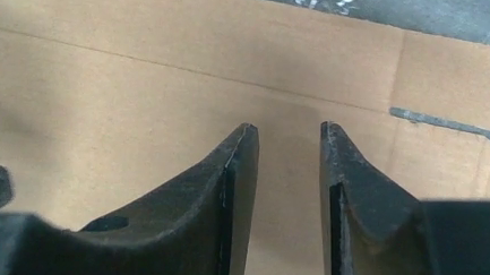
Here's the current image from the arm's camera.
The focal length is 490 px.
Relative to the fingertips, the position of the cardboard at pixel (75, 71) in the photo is higher.
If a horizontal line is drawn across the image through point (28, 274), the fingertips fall above it.
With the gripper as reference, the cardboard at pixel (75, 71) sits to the left.
